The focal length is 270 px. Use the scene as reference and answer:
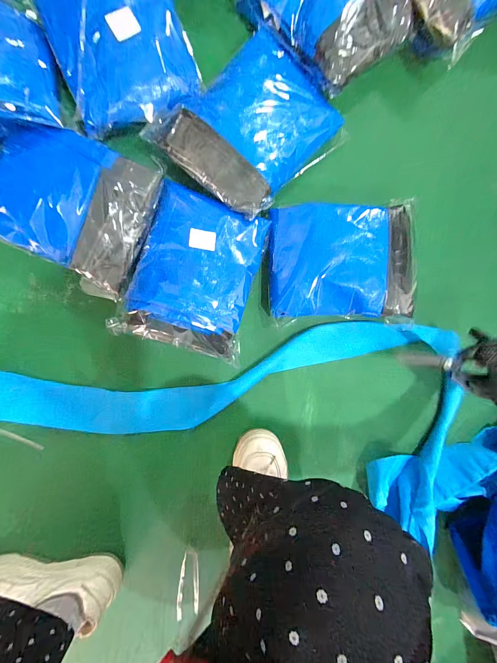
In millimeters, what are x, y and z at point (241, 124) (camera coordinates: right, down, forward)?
(-11, -330, 437)

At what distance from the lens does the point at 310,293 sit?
18.21 inches

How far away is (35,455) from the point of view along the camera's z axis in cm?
50.3

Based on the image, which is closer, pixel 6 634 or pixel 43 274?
pixel 6 634

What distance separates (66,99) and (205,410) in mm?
544

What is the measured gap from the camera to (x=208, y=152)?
42.0 cm

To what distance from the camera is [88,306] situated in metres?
0.49

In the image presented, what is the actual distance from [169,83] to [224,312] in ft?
1.24

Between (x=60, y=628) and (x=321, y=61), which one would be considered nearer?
(x=60, y=628)

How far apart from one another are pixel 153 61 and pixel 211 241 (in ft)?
0.96

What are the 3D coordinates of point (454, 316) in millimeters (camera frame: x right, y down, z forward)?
(720, -51, 957)

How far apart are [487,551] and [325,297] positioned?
556mm

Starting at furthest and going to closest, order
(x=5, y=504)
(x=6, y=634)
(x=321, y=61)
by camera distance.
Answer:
(x=5, y=504) → (x=321, y=61) → (x=6, y=634)

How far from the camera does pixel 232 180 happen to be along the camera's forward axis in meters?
0.43

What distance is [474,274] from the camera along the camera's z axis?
0.89 meters

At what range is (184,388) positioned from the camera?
20.40 inches

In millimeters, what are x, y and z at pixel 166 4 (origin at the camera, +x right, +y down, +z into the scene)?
(-124, -496, 416)

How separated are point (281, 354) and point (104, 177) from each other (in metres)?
0.40

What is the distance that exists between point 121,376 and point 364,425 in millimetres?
492

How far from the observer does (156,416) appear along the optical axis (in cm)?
51.1

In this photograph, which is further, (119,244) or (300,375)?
(300,375)

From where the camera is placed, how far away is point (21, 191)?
1.359 feet

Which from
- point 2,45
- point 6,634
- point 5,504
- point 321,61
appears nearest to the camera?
point 6,634
